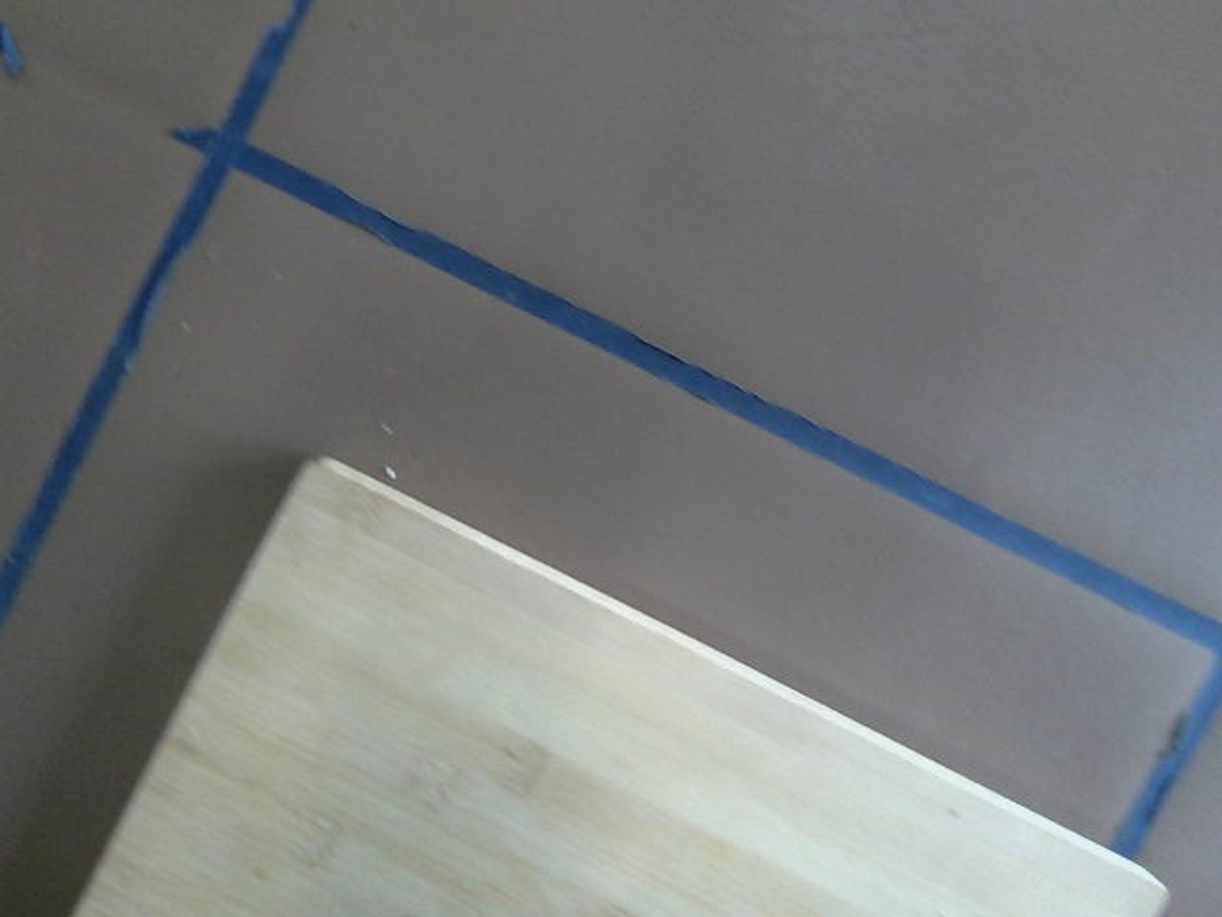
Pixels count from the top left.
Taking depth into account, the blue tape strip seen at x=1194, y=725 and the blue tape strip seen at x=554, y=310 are 27.8 cm apart.
